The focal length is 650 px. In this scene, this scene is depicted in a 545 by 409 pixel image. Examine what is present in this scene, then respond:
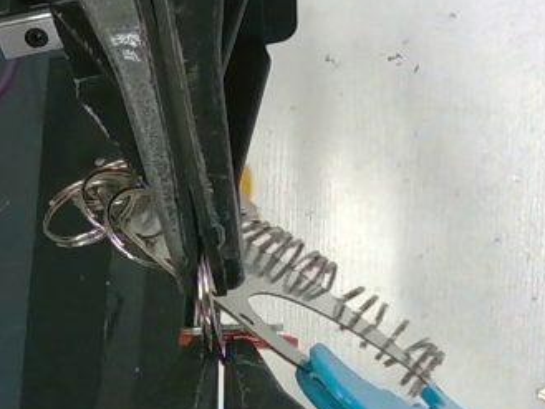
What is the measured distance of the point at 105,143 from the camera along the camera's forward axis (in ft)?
1.601

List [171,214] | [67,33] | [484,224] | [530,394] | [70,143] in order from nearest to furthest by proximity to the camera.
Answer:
[171,214], [67,33], [530,394], [484,224], [70,143]

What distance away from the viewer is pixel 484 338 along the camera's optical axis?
0.385m

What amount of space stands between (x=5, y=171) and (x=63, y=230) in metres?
0.078

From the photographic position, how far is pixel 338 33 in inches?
17.74

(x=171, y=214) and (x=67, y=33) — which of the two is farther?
(x=67, y=33)

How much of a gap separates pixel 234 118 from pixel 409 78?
0.970ft

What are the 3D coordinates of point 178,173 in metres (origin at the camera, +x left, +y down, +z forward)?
(0.017, -0.005, 0.117)

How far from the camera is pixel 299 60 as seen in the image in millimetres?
456

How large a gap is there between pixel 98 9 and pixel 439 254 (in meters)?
0.321

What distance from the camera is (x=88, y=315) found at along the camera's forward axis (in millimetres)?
468

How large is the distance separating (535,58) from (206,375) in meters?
0.356

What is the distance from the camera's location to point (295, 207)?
0.437 metres

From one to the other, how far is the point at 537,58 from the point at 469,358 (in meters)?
0.183

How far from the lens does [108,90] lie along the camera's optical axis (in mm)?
163

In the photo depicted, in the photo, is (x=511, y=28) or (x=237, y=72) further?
(x=511, y=28)

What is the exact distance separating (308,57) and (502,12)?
0.402 ft

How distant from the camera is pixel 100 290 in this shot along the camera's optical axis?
1.537ft

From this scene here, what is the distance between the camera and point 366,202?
16.62 inches

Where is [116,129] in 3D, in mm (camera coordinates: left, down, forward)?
(38, -18, 158)

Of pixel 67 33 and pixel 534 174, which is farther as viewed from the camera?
pixel 534 174

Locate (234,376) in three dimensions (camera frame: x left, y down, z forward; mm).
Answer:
(7, 31, 115)

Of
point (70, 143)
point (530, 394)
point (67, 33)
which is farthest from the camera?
point (70, 143)
